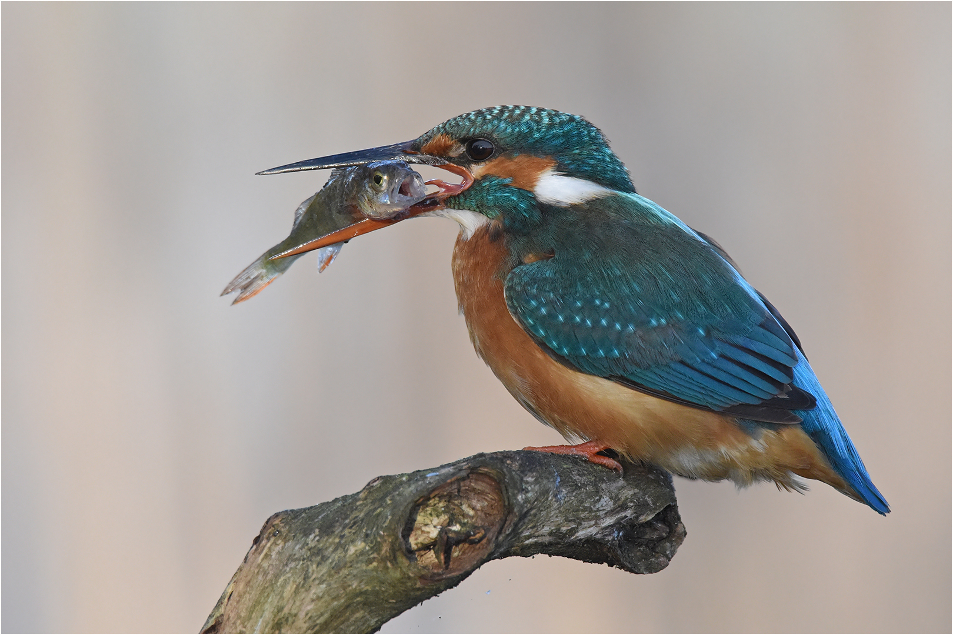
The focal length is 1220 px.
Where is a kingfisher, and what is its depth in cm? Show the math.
Pixel: (616, 310)
Endpoints: (396, 144), (887, 510)
Size in the image = √((887 - 396)² + (510 - 144)²) = 612 px
Actual size ≈ 13.8 cm
Depth = focal length × actual size / size in the image = 1220 × 13.8 / 612 = 27.5 cm
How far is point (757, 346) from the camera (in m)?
0.271
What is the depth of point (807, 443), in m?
0.269
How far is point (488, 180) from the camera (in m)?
0.284
